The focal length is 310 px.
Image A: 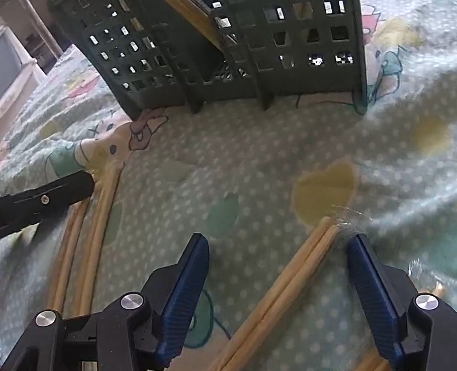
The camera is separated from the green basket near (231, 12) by 13.1 centimeters.
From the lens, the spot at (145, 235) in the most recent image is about 15.4 centimeters away.
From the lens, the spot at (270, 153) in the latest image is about 15.2 centimeters away.
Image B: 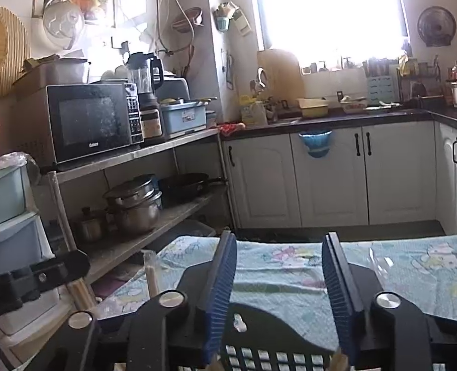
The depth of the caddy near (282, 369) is 22.3 centimeters.
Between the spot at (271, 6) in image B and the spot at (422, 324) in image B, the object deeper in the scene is the spot at (271, 6) in image B.
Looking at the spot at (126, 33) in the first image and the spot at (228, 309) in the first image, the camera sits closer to the spot at (228, 309) in the first image.
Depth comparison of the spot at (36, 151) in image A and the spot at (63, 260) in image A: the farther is the spot at (36, 151) in image A.
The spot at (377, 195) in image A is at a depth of 11.8 centimeters.
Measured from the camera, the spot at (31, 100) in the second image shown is 90.2 centimeters away.
